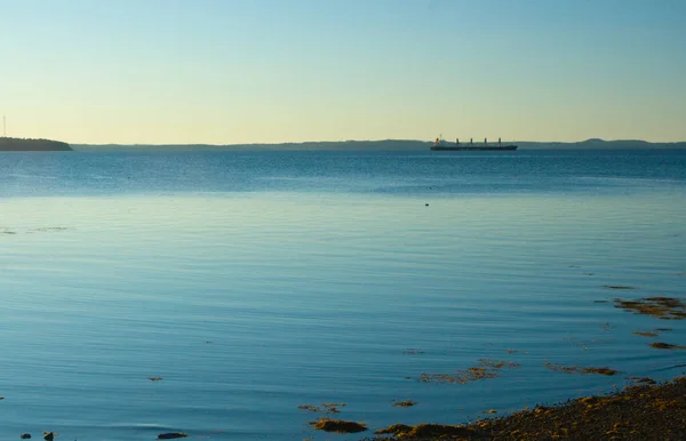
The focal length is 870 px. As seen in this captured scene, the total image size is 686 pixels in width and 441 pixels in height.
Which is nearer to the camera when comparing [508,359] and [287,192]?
[508,359]

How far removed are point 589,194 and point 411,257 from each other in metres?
36.9

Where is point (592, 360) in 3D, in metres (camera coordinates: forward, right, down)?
(13.08, 3.74, 2.10)

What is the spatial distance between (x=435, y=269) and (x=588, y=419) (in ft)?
42.5

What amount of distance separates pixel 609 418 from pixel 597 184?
224 feet

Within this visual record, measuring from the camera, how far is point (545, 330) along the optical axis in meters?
15.2

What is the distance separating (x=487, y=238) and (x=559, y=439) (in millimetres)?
21715

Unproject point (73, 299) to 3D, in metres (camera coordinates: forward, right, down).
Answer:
(18.23, -5.63, 1.66)

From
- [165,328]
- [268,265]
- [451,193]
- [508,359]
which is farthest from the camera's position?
[451,193]

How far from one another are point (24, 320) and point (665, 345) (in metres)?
11.3

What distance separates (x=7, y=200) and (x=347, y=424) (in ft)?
158

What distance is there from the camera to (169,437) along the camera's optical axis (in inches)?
381

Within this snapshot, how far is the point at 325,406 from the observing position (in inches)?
426

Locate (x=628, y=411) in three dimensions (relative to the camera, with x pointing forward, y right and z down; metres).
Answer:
(9.97, 3.26, 2.19)

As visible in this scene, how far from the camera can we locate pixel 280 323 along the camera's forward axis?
15.8 m

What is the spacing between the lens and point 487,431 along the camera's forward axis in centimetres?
952

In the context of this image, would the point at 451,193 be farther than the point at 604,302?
Yes

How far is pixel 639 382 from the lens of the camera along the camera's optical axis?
38.7 feet

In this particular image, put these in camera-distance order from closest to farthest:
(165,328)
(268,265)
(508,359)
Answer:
(508,359) → (165,328) → (268,265)

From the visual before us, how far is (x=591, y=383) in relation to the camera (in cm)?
1177

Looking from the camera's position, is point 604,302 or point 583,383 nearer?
point 583,383

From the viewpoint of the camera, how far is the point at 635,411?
9.95 metres

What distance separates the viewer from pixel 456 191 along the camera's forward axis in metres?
64.8
